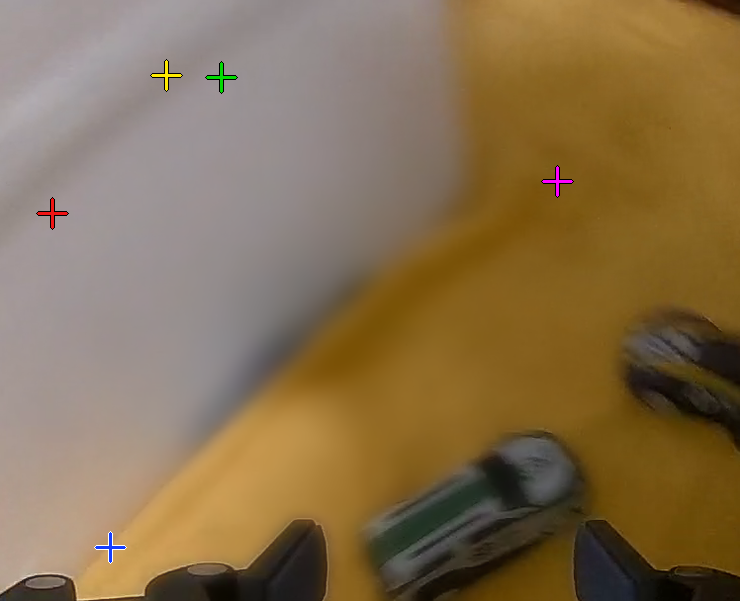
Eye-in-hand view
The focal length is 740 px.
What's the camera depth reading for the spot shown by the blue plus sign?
Approximately 20.5 cm.

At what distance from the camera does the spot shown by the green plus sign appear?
Approximately 15.7 cm.

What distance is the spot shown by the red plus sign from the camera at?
Approximately 14.2 cm.

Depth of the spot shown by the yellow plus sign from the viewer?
Approximately 14.5 cm.

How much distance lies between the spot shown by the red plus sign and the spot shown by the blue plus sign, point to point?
Approximately 11.2 cm.

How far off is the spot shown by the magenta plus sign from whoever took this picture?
Approximately 25.3 cm.

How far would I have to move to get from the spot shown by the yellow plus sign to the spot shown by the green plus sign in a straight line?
Approximately 1.5 cm.

